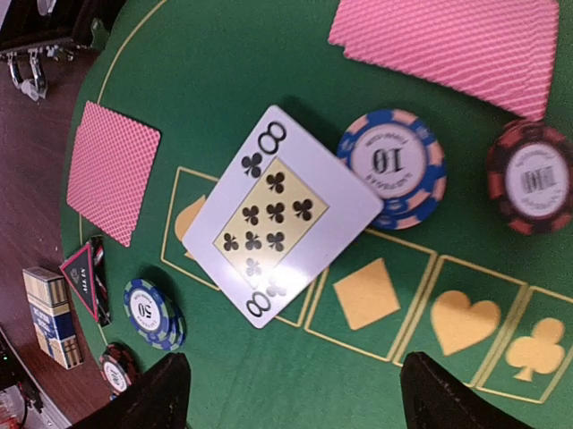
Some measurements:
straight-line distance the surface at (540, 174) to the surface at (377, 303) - 8.5 cm
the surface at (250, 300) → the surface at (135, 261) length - 8.4 cm
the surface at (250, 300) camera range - 14.3 cm
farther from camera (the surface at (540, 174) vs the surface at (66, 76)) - The surface at (66, 76)
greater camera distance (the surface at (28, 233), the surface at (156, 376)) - The surface at (28, 233)
